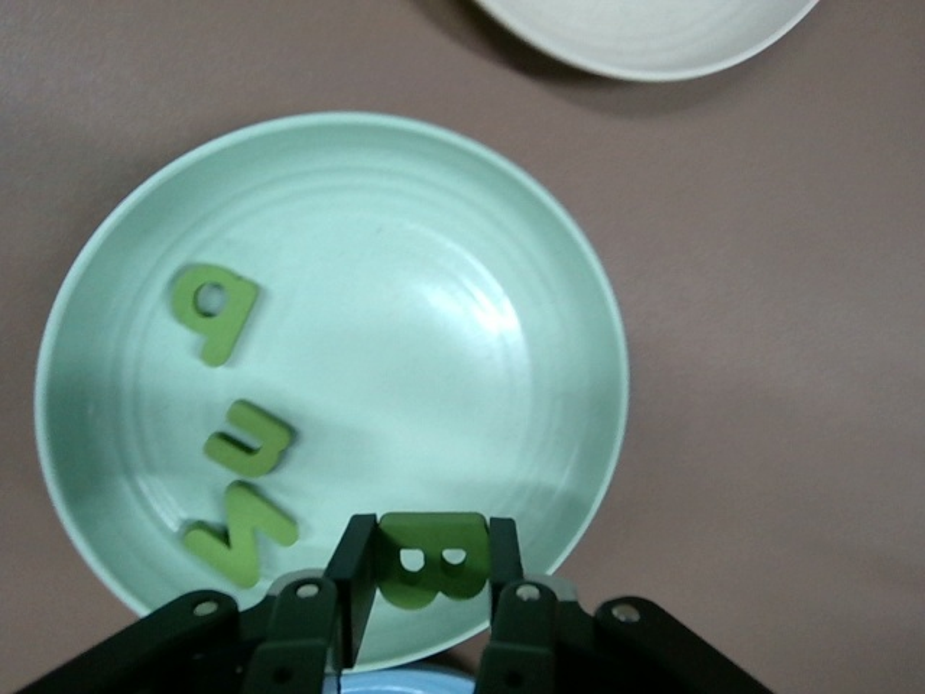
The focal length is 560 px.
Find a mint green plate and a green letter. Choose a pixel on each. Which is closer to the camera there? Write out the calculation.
Mint green plate: pixel (431, 333), depth ≈ 21.5 cm
Green letter: pixel (220, 324), depth ≈ 18.9 cm
Depths: 18.9 < 21.5
Closer: green letter
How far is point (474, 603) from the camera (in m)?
0.22
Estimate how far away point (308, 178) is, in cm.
18.6
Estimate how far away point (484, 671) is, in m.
0.09
